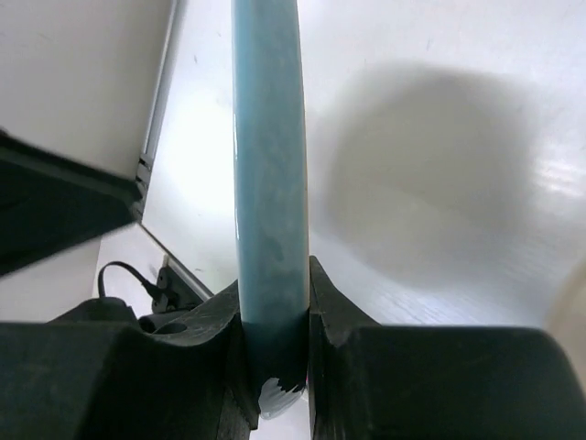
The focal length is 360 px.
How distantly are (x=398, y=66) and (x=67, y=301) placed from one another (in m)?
0.643

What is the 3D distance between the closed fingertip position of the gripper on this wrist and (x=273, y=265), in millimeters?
66

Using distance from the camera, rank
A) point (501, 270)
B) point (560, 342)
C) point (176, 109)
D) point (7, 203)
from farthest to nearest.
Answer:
point (176, 109), point (501, 270), point (560, 342), point (7, 203)

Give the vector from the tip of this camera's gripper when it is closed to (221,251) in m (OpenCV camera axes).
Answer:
(-0.082, 0.018, 0.246)

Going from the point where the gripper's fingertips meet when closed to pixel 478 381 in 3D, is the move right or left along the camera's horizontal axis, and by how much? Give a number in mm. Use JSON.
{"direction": "right", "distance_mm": 21}

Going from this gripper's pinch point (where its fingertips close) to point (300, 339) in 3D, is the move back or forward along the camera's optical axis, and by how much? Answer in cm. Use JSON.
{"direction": "back", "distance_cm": 6.1}

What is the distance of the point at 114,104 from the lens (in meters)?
0.524

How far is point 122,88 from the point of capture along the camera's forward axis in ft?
1.710

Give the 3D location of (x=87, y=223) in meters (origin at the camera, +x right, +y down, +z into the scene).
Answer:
(-0.080, 0.002, 0.134)

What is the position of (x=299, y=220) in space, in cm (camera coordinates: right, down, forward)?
(0.0, 0.1, 8.5)

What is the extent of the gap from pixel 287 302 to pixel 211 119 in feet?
1.179

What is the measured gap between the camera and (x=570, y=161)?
0.191m

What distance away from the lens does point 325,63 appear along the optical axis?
11.75 inches

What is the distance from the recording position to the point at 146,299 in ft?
1.659

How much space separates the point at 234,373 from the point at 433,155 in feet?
0.677

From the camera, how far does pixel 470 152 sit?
0.732ft

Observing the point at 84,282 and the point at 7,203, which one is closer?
the point at 7,203

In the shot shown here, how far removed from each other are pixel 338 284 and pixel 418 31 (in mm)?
194

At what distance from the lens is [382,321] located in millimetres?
266

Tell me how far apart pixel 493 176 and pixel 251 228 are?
186 mm

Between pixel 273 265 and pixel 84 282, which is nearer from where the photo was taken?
pixel 273 265

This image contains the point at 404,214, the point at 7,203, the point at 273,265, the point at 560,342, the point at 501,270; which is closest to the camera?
the point at 273,265

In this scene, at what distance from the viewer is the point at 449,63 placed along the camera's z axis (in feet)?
0.762

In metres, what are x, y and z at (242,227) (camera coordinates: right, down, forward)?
(-0.014, 0.002, 0.083)

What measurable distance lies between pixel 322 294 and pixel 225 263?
1.003ft

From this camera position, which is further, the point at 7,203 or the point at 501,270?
the point at 501,270

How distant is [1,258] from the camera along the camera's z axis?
0.402 ft
